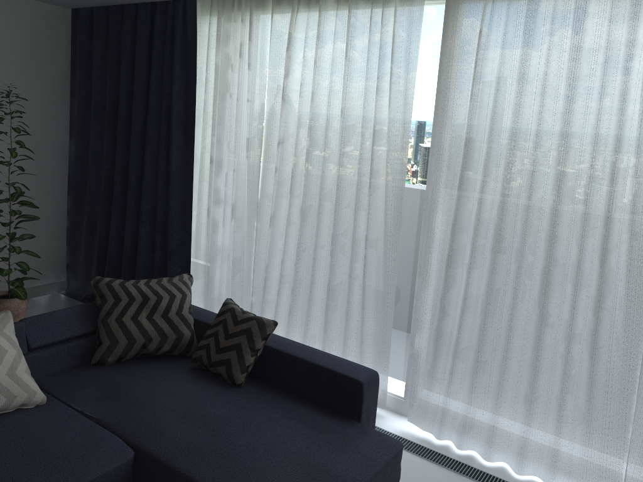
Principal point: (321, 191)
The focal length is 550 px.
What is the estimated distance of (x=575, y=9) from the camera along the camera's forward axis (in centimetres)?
261

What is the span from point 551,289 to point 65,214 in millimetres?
4197

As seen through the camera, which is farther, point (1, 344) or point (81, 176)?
point (81, 176)

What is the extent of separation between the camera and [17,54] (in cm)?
454

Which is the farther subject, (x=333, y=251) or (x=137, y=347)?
(x=333, y=251)

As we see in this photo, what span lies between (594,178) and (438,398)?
149cm

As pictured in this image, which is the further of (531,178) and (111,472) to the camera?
(531,178)

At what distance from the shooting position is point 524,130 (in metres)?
2.80

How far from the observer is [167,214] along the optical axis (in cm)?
439

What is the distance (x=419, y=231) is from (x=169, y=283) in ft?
5.00

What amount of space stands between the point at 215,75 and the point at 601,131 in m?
2.56

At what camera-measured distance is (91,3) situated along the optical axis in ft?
14.8

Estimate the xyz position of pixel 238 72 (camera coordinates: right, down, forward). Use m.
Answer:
(-0.57, -0.83, 3.86)

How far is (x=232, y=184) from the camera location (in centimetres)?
403

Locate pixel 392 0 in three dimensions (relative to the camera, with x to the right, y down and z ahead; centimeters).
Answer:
(41, -110, 321)

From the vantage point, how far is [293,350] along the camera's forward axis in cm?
299

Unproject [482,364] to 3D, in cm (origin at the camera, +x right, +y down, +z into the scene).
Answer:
(86, 93, 296)

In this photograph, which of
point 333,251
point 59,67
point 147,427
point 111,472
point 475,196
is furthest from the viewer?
point 59,67

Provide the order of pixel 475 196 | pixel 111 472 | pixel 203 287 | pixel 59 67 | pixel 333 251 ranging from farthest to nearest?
pixel 59 67 > pixel 203 287 > pixel 333 251 > pixel 475 196 > pixel 111 472

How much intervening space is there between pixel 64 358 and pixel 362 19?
2.56 metres

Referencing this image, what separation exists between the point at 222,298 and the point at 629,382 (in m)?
2.66

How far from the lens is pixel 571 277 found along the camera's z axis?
107 inches

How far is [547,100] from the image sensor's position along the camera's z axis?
2730mm
